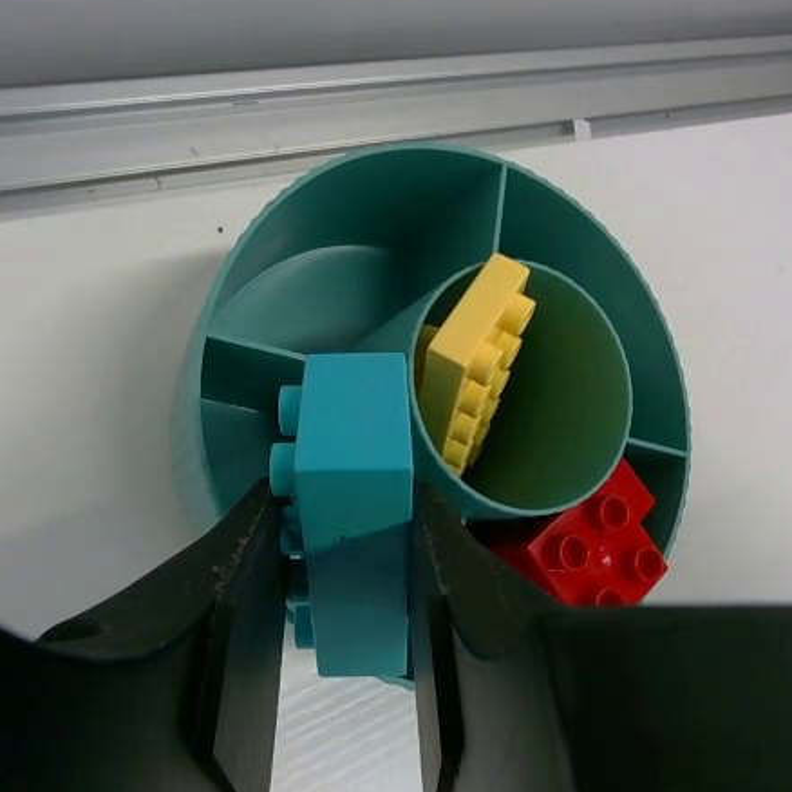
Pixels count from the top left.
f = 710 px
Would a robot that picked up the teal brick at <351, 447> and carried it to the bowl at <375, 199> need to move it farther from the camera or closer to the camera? Farther.
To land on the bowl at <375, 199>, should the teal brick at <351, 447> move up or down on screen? Up.
